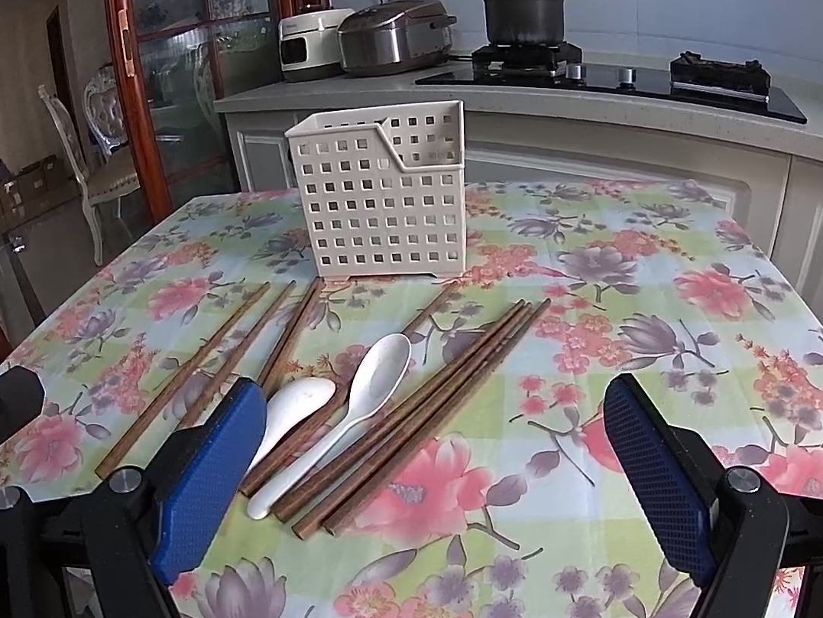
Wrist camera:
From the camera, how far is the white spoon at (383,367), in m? 0.311
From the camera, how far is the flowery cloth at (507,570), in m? 0.192
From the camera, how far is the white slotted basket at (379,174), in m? 0.391
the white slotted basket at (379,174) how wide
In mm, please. 143
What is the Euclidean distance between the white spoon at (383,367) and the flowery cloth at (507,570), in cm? 15.9
